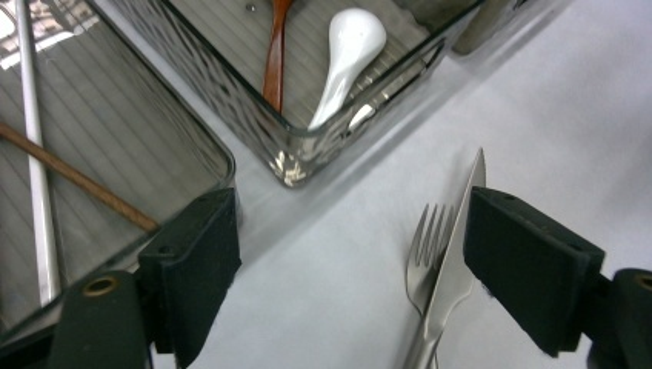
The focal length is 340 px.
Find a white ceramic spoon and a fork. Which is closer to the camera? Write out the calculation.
White ceramic spoon: at (355, 34), depth ≈ 23.4 cm
Fork: at (428, 246), depth ≈ 20.8 cm
Comparison: 20.8 < 23.4
Closer to the camera: fork
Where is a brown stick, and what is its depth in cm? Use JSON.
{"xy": [14, 137], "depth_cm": 17.9}
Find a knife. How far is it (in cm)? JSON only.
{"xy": [455, 279], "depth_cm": 20.2}
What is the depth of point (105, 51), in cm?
21.9
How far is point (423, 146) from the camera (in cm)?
23.6
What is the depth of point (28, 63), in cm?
20.5
